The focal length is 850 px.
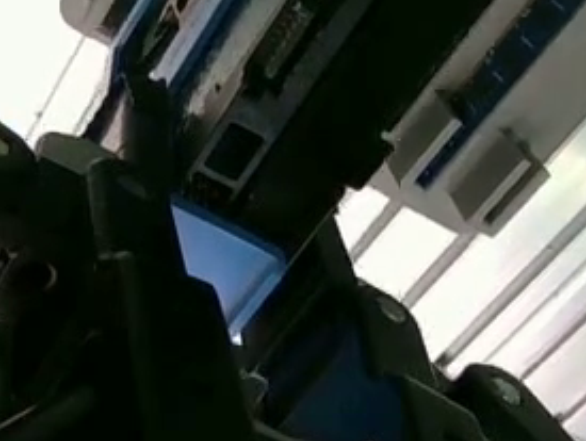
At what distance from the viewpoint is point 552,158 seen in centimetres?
38.8

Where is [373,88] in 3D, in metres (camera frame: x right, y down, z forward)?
(0.010, -0.018, 0.115)

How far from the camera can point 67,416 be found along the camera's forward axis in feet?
0.26

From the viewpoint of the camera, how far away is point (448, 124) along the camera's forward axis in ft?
1.10

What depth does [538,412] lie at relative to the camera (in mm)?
122

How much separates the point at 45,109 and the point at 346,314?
0.25 metres

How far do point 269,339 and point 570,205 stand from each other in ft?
0.97

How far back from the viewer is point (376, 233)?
0.40 metres

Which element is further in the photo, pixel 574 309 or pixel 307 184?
pixel 574 309

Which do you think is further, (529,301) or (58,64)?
(529,301)

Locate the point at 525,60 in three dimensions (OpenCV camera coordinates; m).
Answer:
(0.083, -0.058, 0.326)

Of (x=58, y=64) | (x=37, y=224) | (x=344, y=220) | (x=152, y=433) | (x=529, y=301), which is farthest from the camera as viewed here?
(x=529, y=301)

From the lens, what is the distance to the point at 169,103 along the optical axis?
13.9 cm

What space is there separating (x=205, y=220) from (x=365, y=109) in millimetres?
27

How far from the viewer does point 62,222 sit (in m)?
0.11

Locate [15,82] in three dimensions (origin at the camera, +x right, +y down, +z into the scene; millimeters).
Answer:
(-113, -57, 334)

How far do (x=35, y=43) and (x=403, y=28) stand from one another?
9.83 inches

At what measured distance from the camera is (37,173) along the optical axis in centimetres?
10.7

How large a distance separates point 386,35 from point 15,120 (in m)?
0.27

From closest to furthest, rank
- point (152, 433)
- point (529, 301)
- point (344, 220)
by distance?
point (152, 433), point (344, 220), point (529, 301)

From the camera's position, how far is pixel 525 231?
40.7 centimetres

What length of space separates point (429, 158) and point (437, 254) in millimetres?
78

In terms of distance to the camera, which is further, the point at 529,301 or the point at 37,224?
the point at 529,301
